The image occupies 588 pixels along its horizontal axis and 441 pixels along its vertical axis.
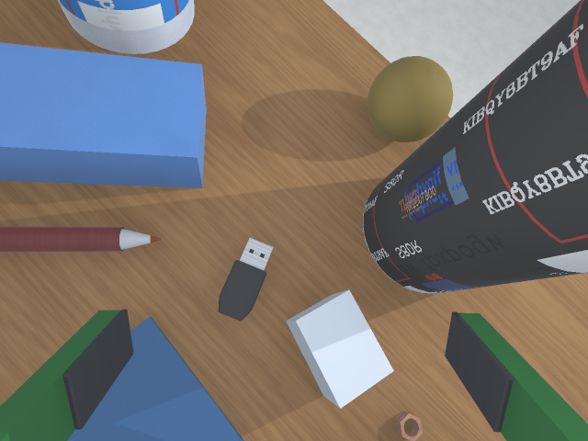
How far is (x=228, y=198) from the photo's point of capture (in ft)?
0.534

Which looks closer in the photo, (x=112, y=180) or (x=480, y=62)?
(x=112, y=180)

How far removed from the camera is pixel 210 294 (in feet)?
0.486

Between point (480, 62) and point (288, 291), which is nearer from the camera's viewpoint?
point (288, 291)

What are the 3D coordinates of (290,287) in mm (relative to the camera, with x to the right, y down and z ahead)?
(-2, 32, 156)

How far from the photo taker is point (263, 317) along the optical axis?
150 mm

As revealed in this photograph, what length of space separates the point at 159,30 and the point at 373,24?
59.66 inches

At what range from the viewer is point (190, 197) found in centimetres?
15.9

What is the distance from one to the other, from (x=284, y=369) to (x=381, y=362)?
0.139ft

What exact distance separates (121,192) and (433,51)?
1631mm

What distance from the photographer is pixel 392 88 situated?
158 millimetres

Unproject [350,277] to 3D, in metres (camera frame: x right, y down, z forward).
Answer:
(0.028, 0.028, 0.163)

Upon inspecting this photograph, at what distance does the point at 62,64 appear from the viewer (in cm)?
13.2

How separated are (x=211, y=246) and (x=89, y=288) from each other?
53mm

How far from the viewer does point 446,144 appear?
0.107 m

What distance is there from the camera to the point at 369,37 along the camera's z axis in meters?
1.395

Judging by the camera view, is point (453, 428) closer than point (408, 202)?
No
